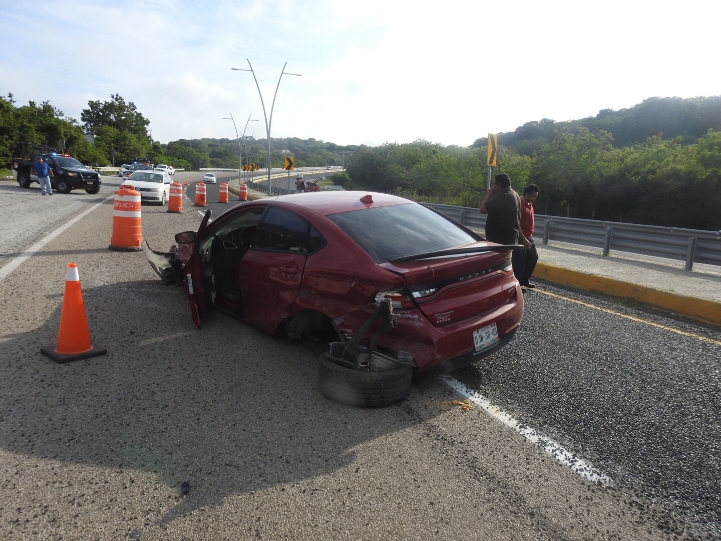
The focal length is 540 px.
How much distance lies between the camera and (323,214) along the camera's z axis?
450 cm

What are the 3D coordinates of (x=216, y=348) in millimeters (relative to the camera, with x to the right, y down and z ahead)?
(-1328, 716, 4996)

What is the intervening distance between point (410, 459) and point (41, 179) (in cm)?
2615

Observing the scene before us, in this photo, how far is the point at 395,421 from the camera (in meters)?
3.65

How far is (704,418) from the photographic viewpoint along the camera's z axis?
374cm

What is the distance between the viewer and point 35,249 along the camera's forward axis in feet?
32.7

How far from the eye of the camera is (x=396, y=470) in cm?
305

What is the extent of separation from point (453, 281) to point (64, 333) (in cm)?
325

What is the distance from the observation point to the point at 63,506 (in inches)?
105

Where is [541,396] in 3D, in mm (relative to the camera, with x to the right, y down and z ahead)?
(1356, 943, 4070)

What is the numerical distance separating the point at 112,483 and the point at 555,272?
7.77 m

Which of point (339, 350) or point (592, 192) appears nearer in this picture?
point (339, 350)

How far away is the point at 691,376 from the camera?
4508 mm

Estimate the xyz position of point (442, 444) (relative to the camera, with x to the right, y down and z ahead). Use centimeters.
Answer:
(51, 108, 336)

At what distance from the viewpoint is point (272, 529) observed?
2.54m

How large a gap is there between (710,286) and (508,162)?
56.2 m

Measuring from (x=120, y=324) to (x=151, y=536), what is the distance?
11.6ft

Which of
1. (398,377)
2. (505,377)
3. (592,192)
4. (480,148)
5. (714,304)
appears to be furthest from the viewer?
(480,148)

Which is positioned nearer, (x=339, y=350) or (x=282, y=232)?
(x=339, y=350)

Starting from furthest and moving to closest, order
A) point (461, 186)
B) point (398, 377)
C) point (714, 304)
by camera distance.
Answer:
point (461, 186) > point (714, 304) > point (398, 377)

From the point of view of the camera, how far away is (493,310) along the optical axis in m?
4.20

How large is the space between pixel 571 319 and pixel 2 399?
5513mm
